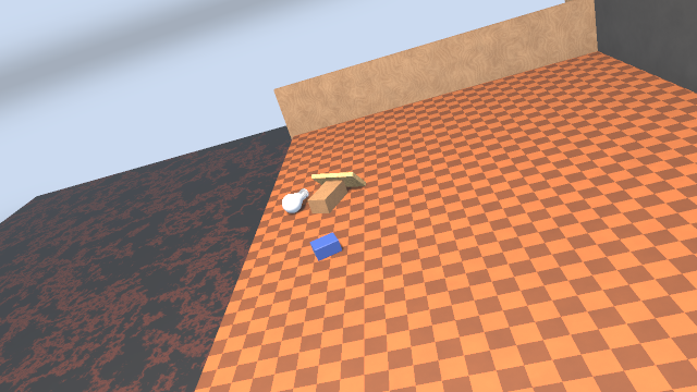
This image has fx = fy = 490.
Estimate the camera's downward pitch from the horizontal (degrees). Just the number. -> 25
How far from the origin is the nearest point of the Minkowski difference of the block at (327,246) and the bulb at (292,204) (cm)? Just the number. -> 21.5
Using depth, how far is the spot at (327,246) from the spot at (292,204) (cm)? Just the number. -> 26.0
